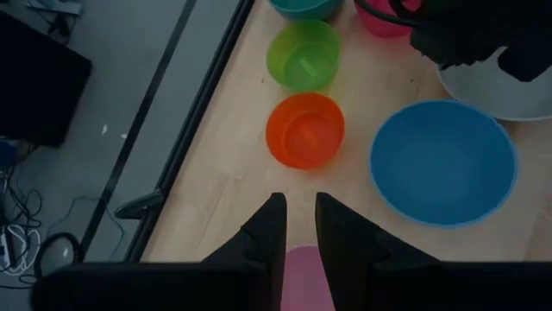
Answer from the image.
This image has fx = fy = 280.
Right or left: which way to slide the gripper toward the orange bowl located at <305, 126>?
right
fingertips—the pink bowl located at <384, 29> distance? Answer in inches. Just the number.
16.4
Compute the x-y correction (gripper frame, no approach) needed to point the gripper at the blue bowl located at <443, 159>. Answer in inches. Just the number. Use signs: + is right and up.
+8.1, -2.8
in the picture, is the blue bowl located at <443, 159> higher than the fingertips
yes
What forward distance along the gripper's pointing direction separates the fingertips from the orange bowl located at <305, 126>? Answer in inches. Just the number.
13.8
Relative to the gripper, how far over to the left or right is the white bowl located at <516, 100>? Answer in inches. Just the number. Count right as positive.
+12.1
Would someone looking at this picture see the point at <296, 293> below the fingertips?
yes
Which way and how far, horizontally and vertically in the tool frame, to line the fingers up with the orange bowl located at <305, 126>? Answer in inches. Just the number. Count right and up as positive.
+1.3, -2.0
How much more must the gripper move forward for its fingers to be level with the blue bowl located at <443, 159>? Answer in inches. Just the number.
9.7
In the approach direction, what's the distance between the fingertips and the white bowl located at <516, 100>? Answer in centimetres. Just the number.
27.7
